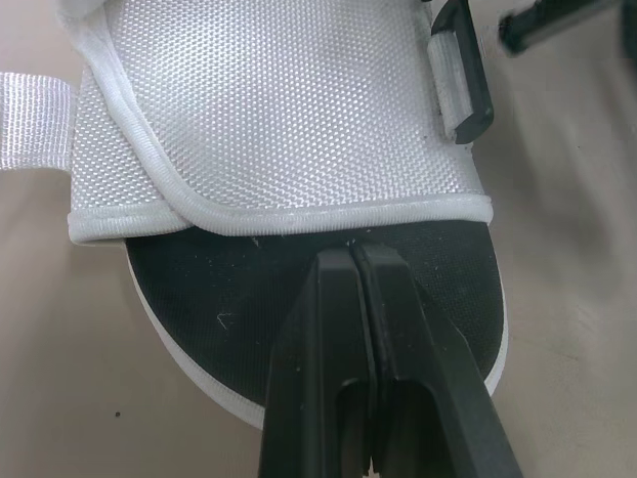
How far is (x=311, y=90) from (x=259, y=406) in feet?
0.259

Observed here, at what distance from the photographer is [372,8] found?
0.117 metres

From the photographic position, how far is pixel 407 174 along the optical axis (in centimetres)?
10.6

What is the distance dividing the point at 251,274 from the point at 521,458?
87 millimetres

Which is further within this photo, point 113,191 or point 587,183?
point 587,183

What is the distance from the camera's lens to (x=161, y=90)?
105mm

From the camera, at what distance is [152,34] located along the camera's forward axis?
0.109m

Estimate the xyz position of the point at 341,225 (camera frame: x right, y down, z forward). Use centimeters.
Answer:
(0.6, -0.3, 9.9)

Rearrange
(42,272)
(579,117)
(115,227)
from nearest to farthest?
1. (115,227)
2. (42,272)
3. (579,117)

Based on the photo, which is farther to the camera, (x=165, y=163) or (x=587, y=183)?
(x=587, y=183)

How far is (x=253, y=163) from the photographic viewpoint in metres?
0.101

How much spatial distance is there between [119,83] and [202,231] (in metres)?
0.045

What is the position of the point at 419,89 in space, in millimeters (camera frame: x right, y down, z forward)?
(29, -43, 115)

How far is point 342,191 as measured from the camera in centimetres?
10.1

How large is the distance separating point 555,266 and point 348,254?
0.281ft

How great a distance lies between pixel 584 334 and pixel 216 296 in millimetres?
109

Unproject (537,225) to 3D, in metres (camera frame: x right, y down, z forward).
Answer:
(0.078, -0.005, 0.142)

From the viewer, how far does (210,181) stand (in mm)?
98

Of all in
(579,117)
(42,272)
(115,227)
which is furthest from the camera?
(579,117)

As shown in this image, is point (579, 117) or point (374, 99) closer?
point (374, 99)

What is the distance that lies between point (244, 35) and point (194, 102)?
2.5 centimetres

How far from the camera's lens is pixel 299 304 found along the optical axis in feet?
0.227

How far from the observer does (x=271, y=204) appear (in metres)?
0.098
